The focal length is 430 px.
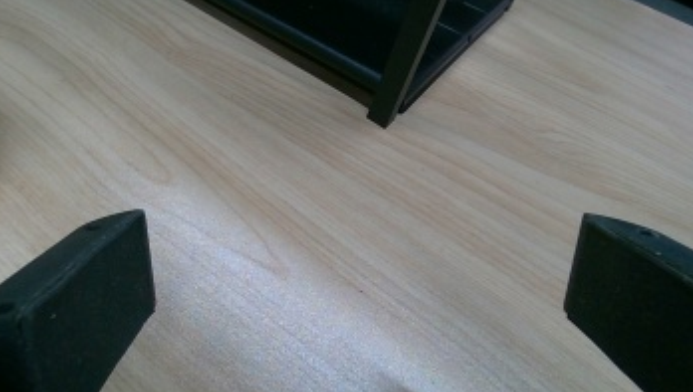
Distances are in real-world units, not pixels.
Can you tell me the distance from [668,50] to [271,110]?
330 mm

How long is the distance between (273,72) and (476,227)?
0.107 m

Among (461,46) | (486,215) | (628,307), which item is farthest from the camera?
(461,46)

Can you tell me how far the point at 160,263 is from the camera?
116 mm

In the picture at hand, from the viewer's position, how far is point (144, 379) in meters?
0.097

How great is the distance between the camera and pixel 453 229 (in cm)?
15.5

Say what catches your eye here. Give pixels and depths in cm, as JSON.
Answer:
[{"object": "rack leg", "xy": [407, 46], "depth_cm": 16.1}]

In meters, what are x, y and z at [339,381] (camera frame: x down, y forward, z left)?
(0.047, 0.109, 0.002)

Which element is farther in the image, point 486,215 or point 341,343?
point 486,215

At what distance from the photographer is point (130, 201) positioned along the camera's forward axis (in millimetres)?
127

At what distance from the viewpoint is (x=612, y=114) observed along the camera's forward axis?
0.248 metres

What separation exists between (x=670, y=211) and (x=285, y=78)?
7.07 inches

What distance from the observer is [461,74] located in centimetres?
23.3

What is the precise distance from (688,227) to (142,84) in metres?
0.235

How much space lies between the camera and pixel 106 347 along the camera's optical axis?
6.8 cm

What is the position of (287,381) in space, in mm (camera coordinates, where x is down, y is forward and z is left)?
(46, 106, 15)

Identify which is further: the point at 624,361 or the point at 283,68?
the point at 283,68

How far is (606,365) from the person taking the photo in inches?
5.33
